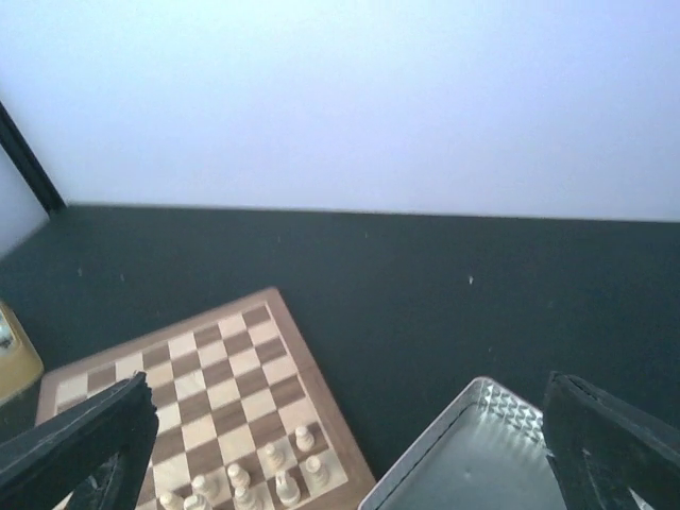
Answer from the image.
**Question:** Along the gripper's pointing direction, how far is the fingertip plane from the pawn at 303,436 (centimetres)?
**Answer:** 18.7 cm

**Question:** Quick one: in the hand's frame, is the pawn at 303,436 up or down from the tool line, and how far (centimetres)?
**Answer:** down 23.0 cm

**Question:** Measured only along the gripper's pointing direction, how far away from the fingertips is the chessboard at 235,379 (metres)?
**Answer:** 0.266 m

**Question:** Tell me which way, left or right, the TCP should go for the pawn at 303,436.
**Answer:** left

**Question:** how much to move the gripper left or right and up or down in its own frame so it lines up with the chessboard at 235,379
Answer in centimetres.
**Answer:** left 11.4 cm and down 24.0 cm

